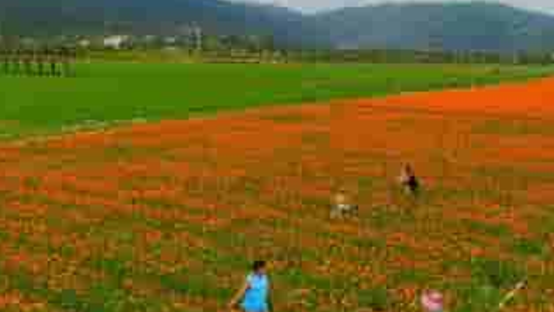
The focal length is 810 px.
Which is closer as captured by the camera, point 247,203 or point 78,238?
point 78,238

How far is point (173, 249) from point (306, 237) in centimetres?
349

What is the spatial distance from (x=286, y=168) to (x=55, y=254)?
15.1 m

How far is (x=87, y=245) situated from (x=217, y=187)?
924 cm

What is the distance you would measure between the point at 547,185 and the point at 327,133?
1989cm

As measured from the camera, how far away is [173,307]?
15159 millimetres

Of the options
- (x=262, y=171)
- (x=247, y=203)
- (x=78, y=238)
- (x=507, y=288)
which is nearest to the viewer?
(x=507, y=288)

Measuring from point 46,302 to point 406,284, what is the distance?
7.10m

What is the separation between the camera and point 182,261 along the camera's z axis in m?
18.4

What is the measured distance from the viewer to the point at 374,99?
3028 inches

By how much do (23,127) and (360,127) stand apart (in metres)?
20.7

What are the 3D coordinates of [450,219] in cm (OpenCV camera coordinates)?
(503, 184, 2294)

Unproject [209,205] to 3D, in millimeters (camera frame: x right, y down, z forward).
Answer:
(-2033, 1515, 25031)

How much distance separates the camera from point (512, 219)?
22.7 metres

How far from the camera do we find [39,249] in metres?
19.8

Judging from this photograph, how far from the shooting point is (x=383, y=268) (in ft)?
58.4

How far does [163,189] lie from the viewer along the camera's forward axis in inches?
1109

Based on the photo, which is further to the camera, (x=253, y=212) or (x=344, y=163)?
(x=344, y=163)

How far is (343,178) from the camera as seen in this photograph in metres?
30.5

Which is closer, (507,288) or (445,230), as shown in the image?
(507,288)

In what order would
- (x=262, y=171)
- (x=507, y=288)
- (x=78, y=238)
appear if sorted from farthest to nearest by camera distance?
(x=262, y=171) > (x=78, y=238) > (x=507, y=288)

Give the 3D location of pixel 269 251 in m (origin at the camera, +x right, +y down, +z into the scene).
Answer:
(-0.18, 2.31, 19.62)

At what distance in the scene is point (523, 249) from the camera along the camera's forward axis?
65.7ft
